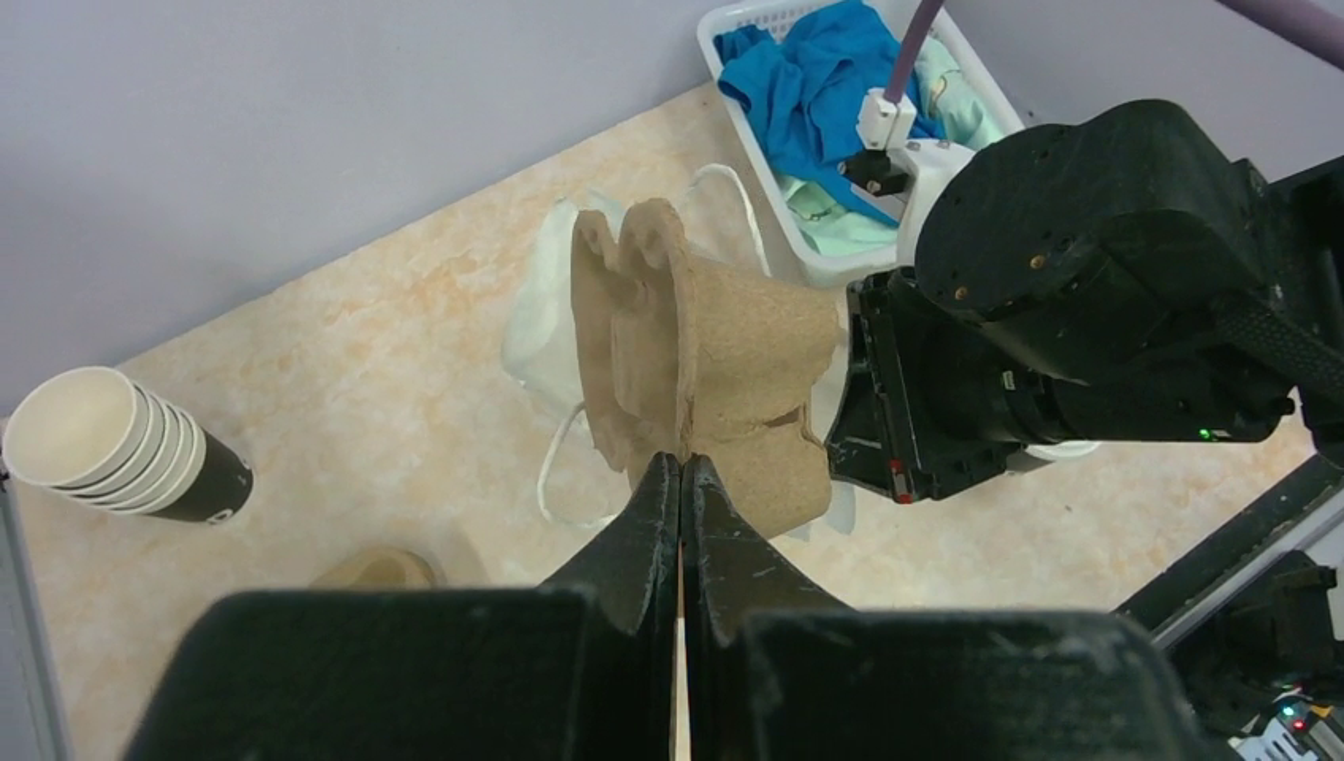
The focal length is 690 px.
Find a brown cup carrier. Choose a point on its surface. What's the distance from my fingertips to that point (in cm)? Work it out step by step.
Where the fingertips would meet: at (683, 470), depth ≈ 14.9 cm
Brown cup carrier: at (707, 340), depth ≈ 14.3 cm
Forward = object depth - fingertip depth = 14.3 - 14.9 = -0.6 cm
Right of the fingertips ≈ 0.5 cm
Down from the fingertips ≈ -2.8 cm
Total distance = √(forward² + right² + down²) = √((-0.6)² + 0.5² + (-2.8)²) = 2.9 cm
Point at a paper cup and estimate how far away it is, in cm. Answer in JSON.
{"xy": [81, 419], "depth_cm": 47.7}
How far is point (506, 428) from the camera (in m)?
0.656
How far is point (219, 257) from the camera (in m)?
0.666
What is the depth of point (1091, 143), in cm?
16.7
